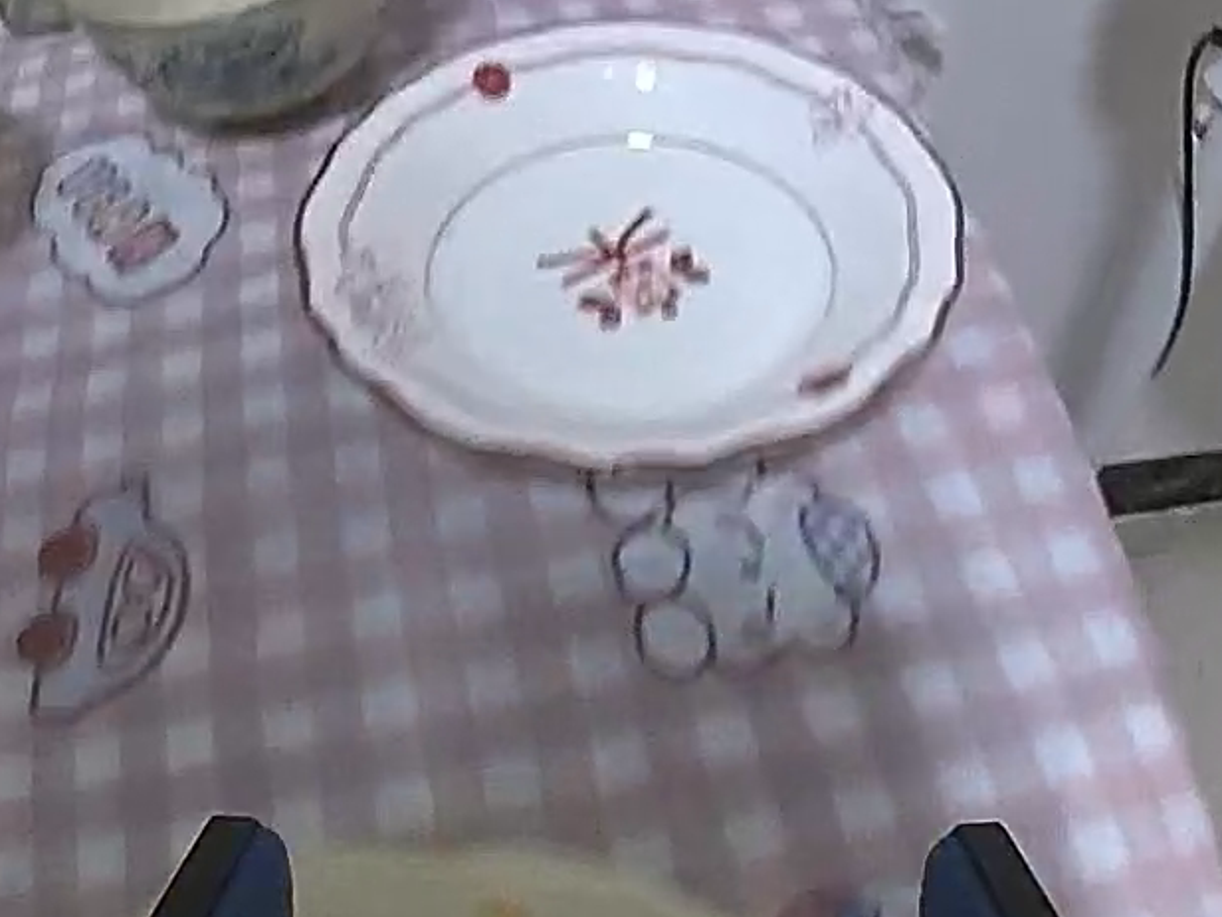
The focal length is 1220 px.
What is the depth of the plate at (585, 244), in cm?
32.3
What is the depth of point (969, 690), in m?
0.270
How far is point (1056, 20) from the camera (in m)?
0.639
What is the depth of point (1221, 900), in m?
0.237
